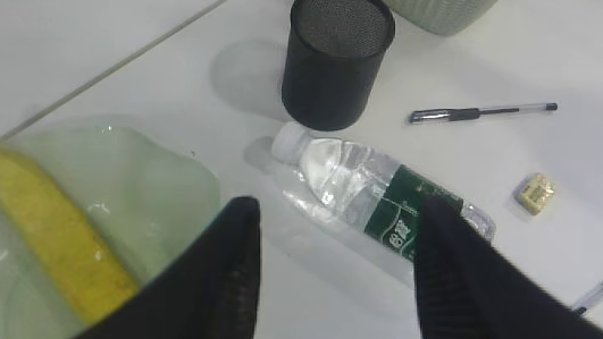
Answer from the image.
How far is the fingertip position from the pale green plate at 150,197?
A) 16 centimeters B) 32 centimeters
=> B
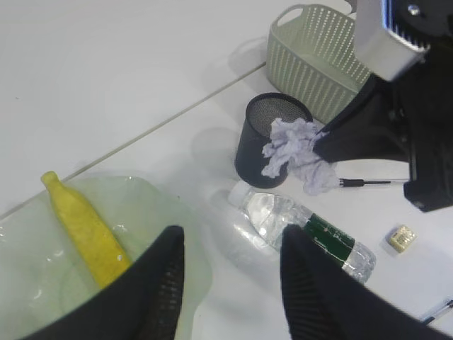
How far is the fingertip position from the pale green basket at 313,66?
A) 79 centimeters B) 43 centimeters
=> B
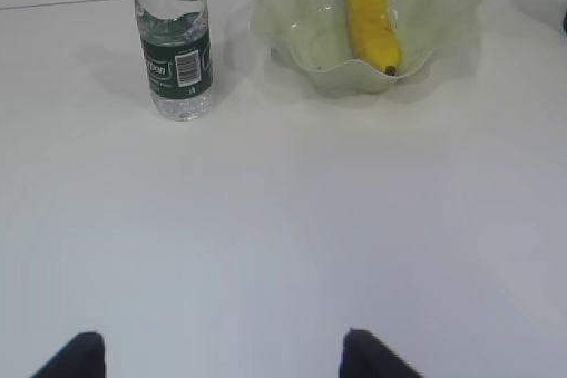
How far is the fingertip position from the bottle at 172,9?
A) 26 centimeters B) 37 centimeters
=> B
